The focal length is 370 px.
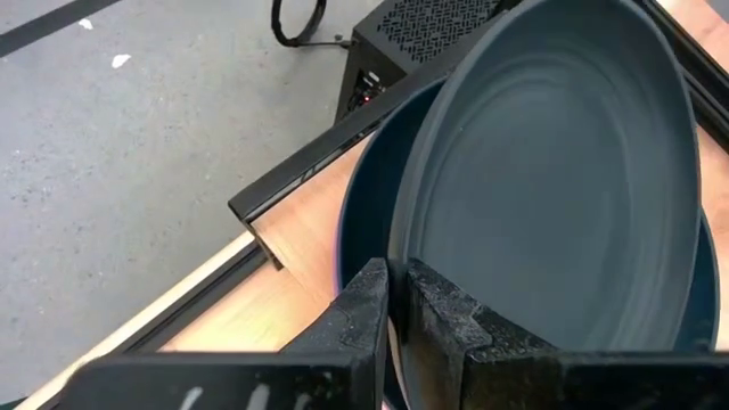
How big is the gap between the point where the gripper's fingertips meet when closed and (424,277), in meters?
0.02

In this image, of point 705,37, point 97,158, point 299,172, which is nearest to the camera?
point 299,172

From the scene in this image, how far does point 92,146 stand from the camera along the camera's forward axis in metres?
1.13

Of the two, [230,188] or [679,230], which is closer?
[679,230]

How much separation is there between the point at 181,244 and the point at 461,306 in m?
1.18

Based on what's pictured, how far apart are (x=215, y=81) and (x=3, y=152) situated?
0.64m

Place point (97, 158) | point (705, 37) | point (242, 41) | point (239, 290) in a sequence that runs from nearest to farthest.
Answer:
1. point (239, 290)
2. point (705, 37)
3. point (97, 158)
4. point (242, 41)

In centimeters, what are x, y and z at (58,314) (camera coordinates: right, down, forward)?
(-85.2, 29.4, 100.6)

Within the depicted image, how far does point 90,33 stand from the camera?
1.22 m

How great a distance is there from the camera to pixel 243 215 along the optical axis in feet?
0.53

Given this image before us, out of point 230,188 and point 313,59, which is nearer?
point 230,188

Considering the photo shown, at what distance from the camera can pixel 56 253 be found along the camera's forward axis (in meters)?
1.04

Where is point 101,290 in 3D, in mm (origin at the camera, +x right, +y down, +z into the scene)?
(-756, 235, 1039)

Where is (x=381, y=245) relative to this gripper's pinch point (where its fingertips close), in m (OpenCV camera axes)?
(-0.005, -0.004, 0.043)

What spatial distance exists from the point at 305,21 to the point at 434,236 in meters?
1.42

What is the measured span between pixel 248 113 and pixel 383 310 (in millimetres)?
1277

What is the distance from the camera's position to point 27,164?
42.77 inches

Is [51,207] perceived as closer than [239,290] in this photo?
No

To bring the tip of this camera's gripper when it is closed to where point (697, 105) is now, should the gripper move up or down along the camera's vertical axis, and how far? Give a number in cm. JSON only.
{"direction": "up", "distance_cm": 14.3}

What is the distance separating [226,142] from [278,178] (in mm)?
1132

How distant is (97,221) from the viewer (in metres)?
1.08

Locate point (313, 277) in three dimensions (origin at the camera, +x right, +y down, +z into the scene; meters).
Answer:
(-0.028, 0.035, 0.190)

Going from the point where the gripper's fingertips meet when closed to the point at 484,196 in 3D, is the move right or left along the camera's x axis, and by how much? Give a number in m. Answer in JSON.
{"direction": "right", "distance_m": 0.032}

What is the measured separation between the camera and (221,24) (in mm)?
1298

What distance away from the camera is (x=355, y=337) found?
6.0 centimetres

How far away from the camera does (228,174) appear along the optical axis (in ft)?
3.84

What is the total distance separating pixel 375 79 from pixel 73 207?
96.2cm
